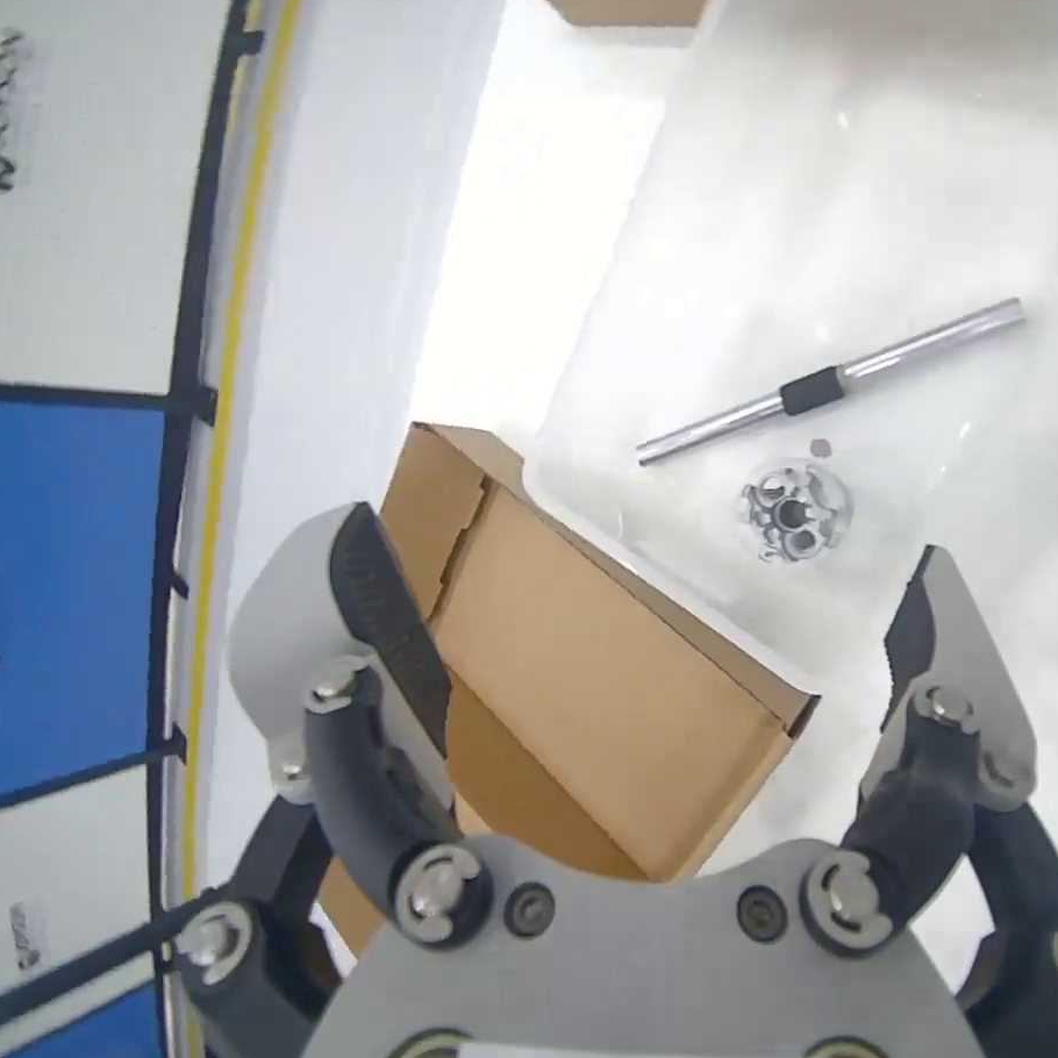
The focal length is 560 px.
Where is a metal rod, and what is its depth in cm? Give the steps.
Position in the image: (842, 379)
Opposite edges: (637, 458), (1024, 311)
Span in the image = √((1024 - 637)² + (458 - 311)²) = 414 px
Physical span ≈ 21.2 cm
Depth = focal length × physical span / span in the image = 560 × 21.2 / 414 = 28.7 cm
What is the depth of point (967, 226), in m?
0.263
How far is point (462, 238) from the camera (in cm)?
41.7
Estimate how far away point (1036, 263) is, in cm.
25.0
